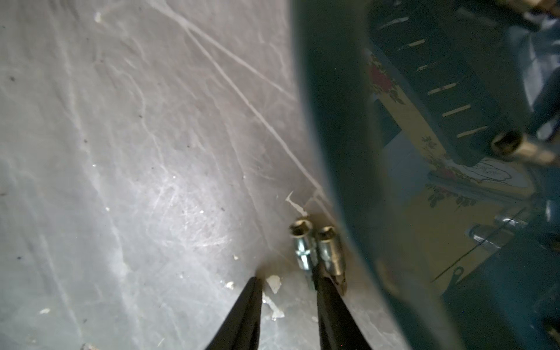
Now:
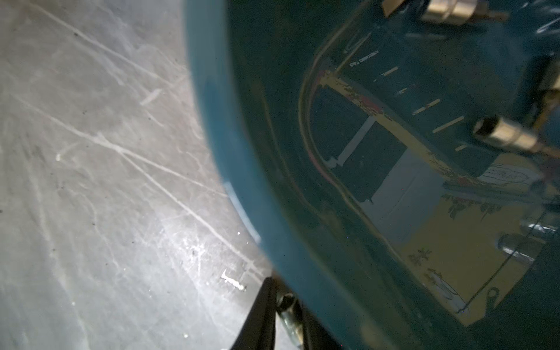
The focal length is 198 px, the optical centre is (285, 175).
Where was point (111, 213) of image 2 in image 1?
[164, 106]
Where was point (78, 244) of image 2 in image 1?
[118, 140]
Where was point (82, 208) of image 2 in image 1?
[127, 94]
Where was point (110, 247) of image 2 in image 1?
[159, 149]
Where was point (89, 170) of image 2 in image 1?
[141, 44]
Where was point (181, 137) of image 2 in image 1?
[266, 22]
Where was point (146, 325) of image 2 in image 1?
[193, 242]
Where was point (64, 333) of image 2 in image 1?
[94, 241]
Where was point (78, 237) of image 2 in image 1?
[119, 130]
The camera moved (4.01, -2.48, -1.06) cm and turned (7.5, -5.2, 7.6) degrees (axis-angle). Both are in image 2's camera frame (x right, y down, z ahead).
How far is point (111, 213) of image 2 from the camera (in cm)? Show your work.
Same point in image 1: (164, 106)
Lens distortion: small
Corrected for the turn = (164, 106) rotated by (-7.5, 5.2, -7.6) degrees = (185, 150)
Parallax in x = 185 - 111 = 74 px
Pixels from centre = 185 - 285 = -100 px
Depth = (focal length · move right - pixels from centre · move ahead) / parallax = (198 · 4.01 - (-100) · (-1.06)) / 74 = (793.98 - 106) / 74 = 687.98 / 74 = 9.3 cm
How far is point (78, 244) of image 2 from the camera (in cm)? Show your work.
Same point in image 1: (118, 140)
Lens distortion: small
Corrected for the turn = (118, 140) rotated by (-7.5, 5.2, -7.6) degrees = (146, 187)
Parallax in x = 146 - 78 = 68 px
Pixels from centre = 146 - 285 = -139 px
Depth = (focal length · move right - pixels from centre · move ahead) / parallax = (198 · 4.01 - (-139) · (-1.06)) / 68 = (793.98 - 147.34) / 68 = 646.64 / 68 = 9.5 cm
